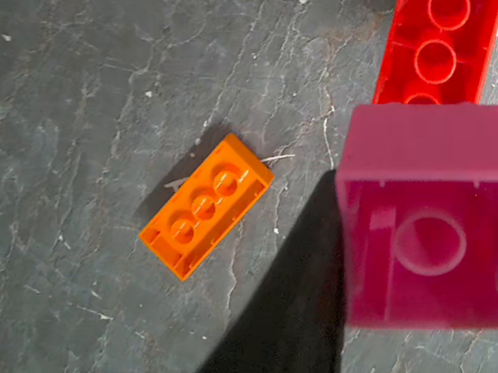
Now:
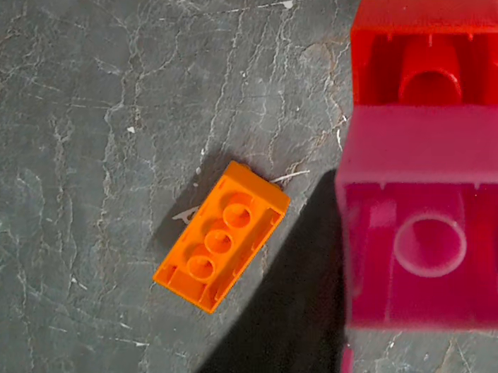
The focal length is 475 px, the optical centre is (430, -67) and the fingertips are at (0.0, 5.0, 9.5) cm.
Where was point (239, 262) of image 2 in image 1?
[219, 231]
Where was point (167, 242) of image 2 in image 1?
[155, 208]
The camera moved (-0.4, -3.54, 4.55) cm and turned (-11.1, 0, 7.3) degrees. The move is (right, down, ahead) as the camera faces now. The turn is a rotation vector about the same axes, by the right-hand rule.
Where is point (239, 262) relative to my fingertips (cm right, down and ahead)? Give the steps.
Match in image 1: (219, 231)
Lens distortion: small
With the camera's turn undone = (219, 231) rotated by (11.1, 0, -7.3) degrees = (270, 137)
Disparity in y = 137 − 262 = -125 px
Pixels from centre = 137 − (-67) = 204 px
Depth = (focal length × move down − pixels from centre × move ahead) ÷ disparity = (475 × (-3.54) − 204 × 4.55) ÷ (-125) = (-1681.5 − 928.2) ÷ (-125) = -2609.7 ÷ (-125) = 20.9 cm
Right of the camera ≈ -8.4 cm
Down from the camera ≈ 13.6 cm
Offset = (right, down, depth) − fingertips = (-8.4, 13.6, 20.9) − (0.0, 5.0, 9.5) = (-8.4, 8.6, 11.4) cm
If I closed now, would that point be between the fingertips? no
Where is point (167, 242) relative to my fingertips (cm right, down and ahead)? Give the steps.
Match in image 1: (155, 208)
Lens distortion: small
With the camera's turn undone = (155, 208) rotated by (11.1, 0, -7.3) degrees = (208, 125)
Disparity in y = 125 − 242 = -117 px
Pixels from centre = 125 − (-67) = 192 px
Depth = (focal length × move down − pixels from centre × move ahead) ÷ disparity = (475 × (-3.54) − 192 × 4.55) ÷ (-117) = (-1681.5 − 873.6) ÷ (-117) = -2555.1 ÷ (-117) = 21.8 cm
Right of the camera ≈ -12.1 cm
Down from the camera ≈ 13.3 cm
Offset = (right, down, depth) − fingertips = (-12.1, 13.3, 21.8) − (0.0, 5.0, 9.5) = (-12.1, 8.3, 12.3) cm
If I closed now, would that point be between the fingertips? no
